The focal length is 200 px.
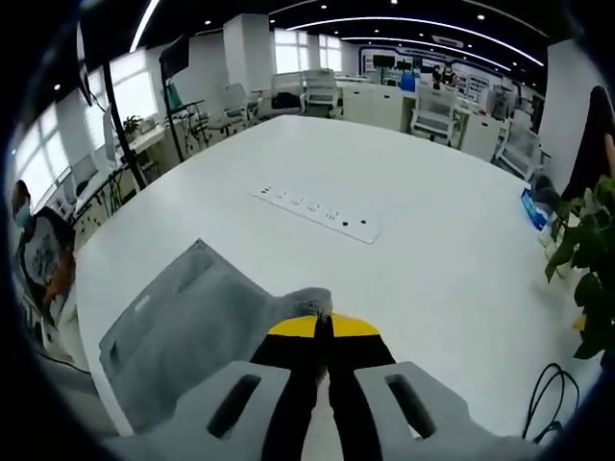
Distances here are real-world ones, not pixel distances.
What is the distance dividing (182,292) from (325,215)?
29.0cm

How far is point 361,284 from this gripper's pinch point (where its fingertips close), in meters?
0.153

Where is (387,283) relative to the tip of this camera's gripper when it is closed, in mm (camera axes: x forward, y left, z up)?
(141, -87, -28)

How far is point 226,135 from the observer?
9.578ft

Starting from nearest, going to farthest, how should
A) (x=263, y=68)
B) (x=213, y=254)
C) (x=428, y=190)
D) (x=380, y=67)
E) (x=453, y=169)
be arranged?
(x=213, y=254)
(x=428, y=190)
(x=453, y=169)
(x=263, y=68)
(x=380, y=67)

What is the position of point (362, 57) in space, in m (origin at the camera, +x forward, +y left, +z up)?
(5.188, -1.565, 5.890)

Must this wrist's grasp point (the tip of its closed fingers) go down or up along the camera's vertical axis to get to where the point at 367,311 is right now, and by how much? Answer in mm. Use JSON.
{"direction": "down", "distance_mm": 56}

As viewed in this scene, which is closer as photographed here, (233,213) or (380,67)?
(233,213)

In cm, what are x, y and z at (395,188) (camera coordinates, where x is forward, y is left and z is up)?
(43.5, -17.6, 8.3)

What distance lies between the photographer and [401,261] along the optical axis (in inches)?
11.55

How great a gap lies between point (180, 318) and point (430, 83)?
3273 mm

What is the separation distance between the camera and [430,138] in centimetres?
213.8

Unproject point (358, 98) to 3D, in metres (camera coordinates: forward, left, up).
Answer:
(2.161, -0.512, 1.590)

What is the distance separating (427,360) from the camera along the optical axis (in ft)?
0.590

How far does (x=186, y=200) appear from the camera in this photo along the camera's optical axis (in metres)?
0.451

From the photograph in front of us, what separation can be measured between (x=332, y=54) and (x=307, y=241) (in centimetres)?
733.5

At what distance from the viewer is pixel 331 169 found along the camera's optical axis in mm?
506

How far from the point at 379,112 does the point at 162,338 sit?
267.7 cm

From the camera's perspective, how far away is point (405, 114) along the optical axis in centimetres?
210.0

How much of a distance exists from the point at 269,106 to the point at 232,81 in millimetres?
1753

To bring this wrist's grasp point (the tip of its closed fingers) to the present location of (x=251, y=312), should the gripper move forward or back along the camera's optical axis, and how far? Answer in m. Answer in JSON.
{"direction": "forward", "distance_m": 0.117}

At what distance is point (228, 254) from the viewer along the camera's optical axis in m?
0.320

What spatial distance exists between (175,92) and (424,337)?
2.062 metres

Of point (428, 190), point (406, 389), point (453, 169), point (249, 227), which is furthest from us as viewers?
point (453, 169)

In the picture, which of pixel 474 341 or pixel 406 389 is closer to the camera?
pixel 406 389

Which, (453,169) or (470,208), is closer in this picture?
(470,208)

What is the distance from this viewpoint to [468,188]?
0.436m
